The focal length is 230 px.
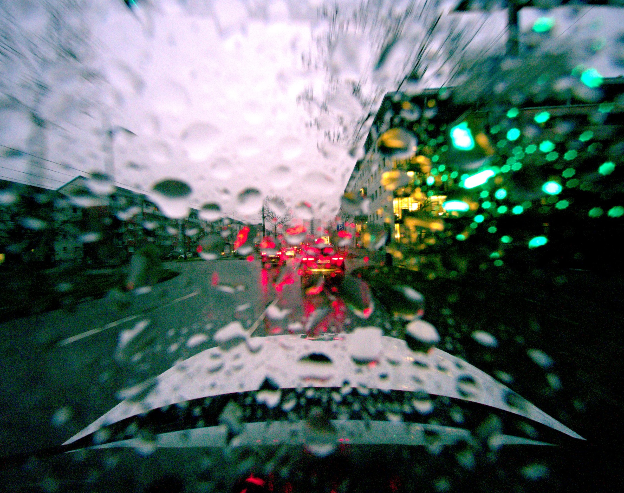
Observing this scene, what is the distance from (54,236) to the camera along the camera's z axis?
4279 centimetres

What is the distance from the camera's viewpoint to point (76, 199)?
1875 inches

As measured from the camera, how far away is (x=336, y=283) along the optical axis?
8798 millimetres

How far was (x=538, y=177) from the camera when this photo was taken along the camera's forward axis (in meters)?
31.1

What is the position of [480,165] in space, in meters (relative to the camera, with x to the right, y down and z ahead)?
(2.71, -1.29, 3.85)

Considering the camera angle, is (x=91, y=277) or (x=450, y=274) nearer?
(x=450, y=274)

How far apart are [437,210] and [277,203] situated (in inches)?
1042

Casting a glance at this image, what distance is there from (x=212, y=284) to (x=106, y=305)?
3.81m

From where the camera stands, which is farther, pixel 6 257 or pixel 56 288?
pixel 6 257

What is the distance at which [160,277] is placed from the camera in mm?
11437

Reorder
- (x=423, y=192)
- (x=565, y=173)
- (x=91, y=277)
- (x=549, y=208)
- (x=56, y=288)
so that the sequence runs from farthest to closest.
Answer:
(x=549, y=208) > (x=565, y=173) > (x=91, y=277) > (x=56, y=288) > (x=423, y=192)

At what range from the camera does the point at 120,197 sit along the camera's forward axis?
51123 millimetres

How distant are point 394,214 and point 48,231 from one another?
5003 cm

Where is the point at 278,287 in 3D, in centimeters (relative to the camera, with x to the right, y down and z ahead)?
(-144, 157, 887)

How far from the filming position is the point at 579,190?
31.0 m

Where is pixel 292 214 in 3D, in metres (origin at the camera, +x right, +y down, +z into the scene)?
(-4.58, -5.81, 44.51)

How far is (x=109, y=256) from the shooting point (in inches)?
1815

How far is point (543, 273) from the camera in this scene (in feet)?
28.5

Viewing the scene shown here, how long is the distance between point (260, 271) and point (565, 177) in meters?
35.9

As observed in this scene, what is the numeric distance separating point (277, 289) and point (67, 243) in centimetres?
5891

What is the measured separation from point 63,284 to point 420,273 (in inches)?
585

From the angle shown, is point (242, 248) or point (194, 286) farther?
point (242, 248)

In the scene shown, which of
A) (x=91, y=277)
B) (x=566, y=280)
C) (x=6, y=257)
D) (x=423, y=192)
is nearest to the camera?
(x=423, y=192)
